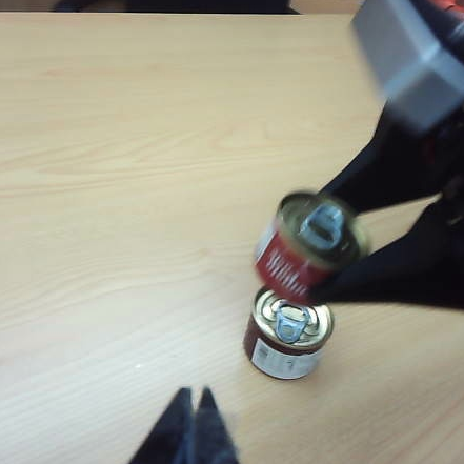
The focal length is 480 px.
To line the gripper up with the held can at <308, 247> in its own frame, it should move 4.4 cm right and 6.2 cm down.
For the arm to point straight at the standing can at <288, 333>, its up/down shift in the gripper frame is 13.3 cm down.
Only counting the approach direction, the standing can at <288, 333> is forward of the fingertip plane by 16.5 cm.
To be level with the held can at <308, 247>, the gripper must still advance 15.5 cm.
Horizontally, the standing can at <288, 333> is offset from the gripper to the right.
